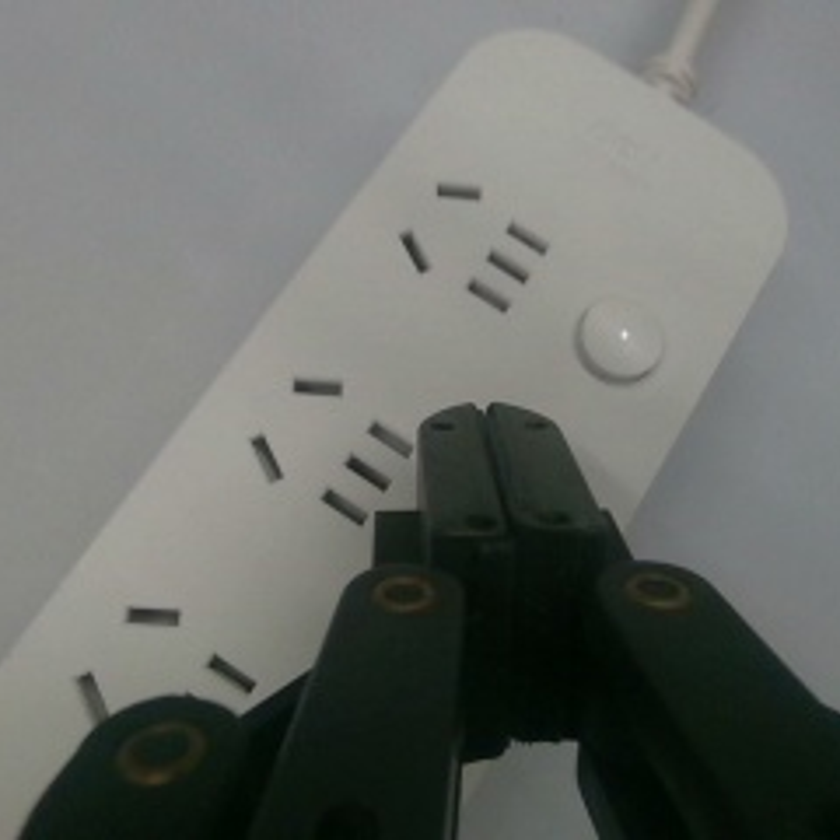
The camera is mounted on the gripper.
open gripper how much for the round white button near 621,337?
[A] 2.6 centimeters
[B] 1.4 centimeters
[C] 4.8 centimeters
B

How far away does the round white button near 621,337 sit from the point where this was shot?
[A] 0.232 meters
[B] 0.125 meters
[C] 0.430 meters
B

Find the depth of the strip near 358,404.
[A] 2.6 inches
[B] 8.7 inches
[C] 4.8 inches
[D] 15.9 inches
C

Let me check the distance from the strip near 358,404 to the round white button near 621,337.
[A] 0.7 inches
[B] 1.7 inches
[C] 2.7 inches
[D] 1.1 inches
B

